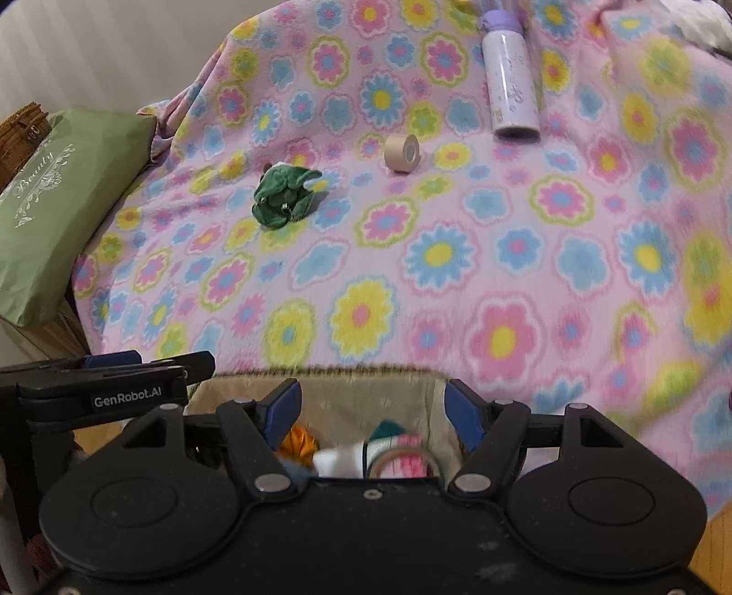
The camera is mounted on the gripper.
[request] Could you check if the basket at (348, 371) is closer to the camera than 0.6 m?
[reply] Yes.
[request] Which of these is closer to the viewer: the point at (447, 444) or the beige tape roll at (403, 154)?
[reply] The point at (447, 444).
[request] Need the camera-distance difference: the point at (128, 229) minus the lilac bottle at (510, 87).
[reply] Approximately 0.128 m.
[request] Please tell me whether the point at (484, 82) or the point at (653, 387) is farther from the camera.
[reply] The point at (484, 82).
